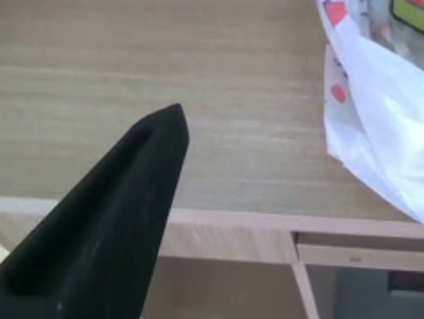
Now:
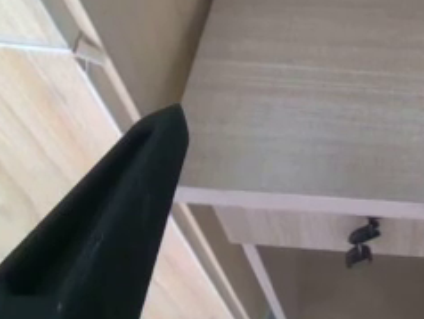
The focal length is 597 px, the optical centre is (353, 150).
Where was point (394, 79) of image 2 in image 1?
[151, 82]
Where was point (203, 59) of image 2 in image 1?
out of view
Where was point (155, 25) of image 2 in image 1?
out of view
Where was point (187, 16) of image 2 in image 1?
out of view
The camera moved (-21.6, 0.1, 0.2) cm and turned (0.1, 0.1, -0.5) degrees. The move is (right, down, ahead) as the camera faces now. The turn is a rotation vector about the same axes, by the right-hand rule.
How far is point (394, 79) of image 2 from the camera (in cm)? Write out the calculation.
In image 1: (151, 82)
Lens distortion: small
Without the rotation = (151, 82) rotated by (-0.1, -0.1, 0.5) degrees = (150, 81)
Disparity in x = 150 - 394 = -244 px
Pixels from centre = 150 - 353 = -203 px
Depth = (focal length * move right - pixels from centre * move ahead) / disparity = (597 * (-21.6) - (-203) * 0.2) / (-244) = (-12895.2 - (-40.6)) / (-244) = -12854.6 / (-244) = 52.7 cm
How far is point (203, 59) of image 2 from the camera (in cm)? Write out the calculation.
In image 1: out of view, so can't triangulate
Depth by eye ~ 54.1 cm
